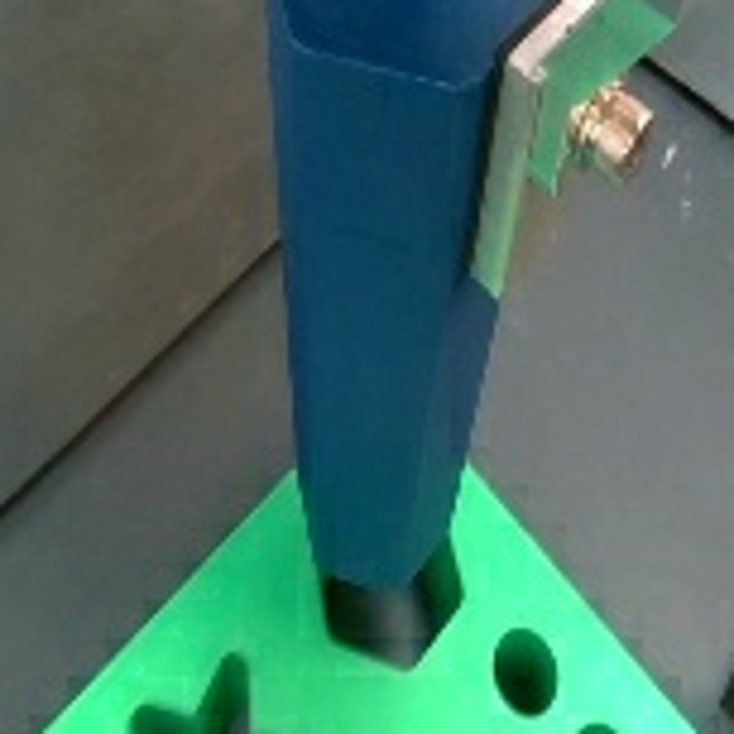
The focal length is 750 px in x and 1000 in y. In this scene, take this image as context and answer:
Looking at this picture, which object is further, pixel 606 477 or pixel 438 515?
pixel 606 477

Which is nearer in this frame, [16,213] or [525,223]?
[525,223]

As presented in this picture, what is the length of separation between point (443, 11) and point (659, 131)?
373 millimetres

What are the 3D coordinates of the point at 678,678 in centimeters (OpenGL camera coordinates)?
(12.7, -9.5, -31.1)

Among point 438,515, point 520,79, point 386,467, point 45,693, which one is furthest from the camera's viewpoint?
point 45,693

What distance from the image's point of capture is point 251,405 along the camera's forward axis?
1.155 ft

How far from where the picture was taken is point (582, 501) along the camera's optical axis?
34.2 centimetres

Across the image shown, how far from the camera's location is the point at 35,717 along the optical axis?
0.952ft

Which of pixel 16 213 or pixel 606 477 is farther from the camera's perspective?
pixel 606 477

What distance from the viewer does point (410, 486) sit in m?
0.180

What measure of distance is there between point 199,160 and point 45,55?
7.6 centimetres

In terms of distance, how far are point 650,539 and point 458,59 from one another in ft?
0.875

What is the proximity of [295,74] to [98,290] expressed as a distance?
0.242 m

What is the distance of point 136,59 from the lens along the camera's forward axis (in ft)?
1.091

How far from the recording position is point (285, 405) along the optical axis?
353mm

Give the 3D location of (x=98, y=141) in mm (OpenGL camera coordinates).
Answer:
(-119, 75, -326)

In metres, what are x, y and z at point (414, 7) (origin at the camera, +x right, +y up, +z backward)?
(0.008, 0.043, -0.116)

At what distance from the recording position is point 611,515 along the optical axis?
13.37 inches

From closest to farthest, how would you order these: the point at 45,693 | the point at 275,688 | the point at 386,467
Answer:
the point at 386,467 < the point at 275,688 < the point at 45,693

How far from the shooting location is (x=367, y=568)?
213 millimetres

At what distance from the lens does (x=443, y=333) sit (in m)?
0.143

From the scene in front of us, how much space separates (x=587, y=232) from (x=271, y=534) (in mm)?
229

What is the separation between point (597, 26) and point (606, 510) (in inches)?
10.29
